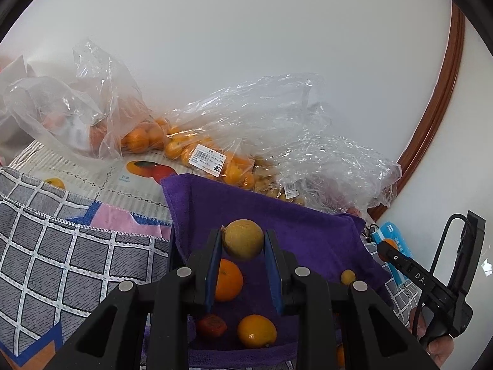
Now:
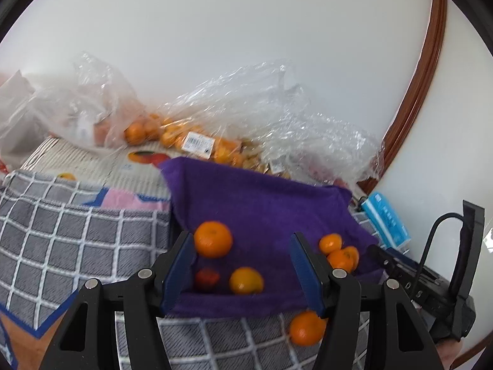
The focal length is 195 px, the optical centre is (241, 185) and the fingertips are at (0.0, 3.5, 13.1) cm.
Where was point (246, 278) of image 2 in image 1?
[257, 327]
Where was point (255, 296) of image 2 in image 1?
[268, 348]
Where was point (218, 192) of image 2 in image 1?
[227, 218]
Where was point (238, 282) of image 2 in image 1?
[248, 332]
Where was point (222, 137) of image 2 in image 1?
[235, 154]
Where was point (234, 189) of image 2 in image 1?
[245, 215]
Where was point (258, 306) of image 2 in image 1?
[268, 358]
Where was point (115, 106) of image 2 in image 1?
[112, 107]
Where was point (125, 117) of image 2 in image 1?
[126, 121]
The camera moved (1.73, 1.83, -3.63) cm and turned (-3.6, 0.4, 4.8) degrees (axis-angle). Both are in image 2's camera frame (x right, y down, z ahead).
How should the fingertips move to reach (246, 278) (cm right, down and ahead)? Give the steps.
Match in image 1: (257, 327)
Lens distortion: too large to triangulate
Estimated depth ≈ 16.6 cm
Right of the camera ≈ 0.4 cm
Down from the camera ≈ 8.6 cm
From the fingertips = (right, down, depth) − fingertips = (0.4, 8.6, 16.6) − (0.0, 3.5, 13.1) = (0.4, 5.1, 3.5) cm
Would the fingertips close on that exact spot? no
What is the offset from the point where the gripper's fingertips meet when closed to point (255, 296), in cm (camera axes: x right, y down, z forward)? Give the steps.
Match in image 1: (268, 348)
Lens distortion: too large to triangulate
Estimated depth ≈ 15.2 cm
Right of the camera ≈ 1.3 cm
Down from the camera ≈ 9.8 cm
From the fingertips = (right, down, depth) − fingertips = (1.3, 9.8, 15.2) − (0.0, 3.5, 13.1) = (1.3, 6.3, 2.1) cm
Would the fingertips close on that exact spot? no
